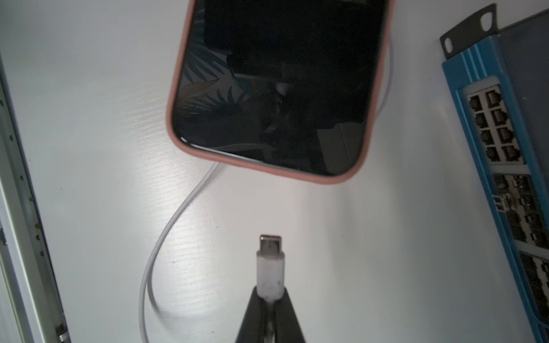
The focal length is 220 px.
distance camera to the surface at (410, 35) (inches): 7.7
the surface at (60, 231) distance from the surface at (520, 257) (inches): 15.9
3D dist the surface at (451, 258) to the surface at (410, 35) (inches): 7.5
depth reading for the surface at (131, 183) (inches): 7.4
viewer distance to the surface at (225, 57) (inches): 3.1
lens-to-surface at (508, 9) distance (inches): 7.9
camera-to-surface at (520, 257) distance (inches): 7.7
